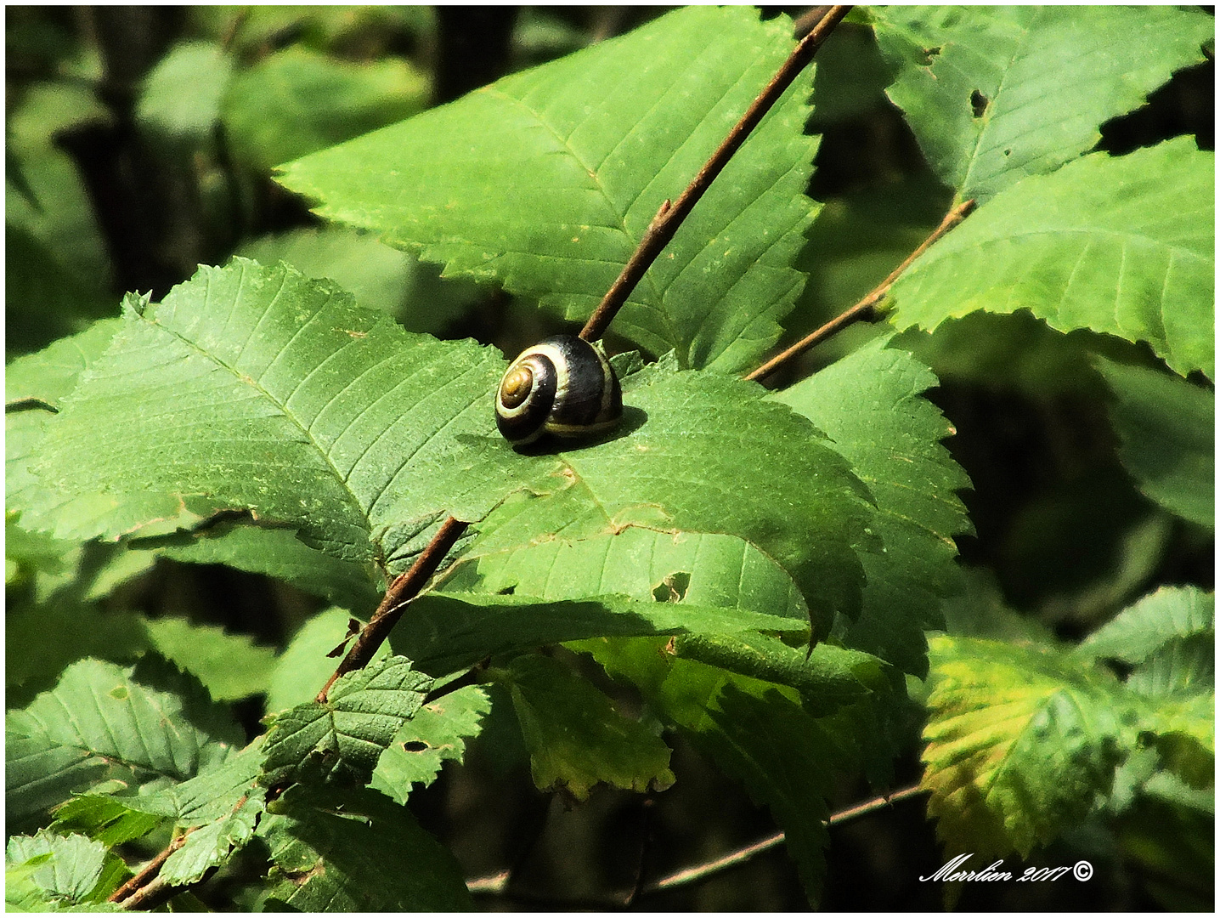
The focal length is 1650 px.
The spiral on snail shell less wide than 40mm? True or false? true
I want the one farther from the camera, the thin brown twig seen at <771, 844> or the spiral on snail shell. the thin brown twig
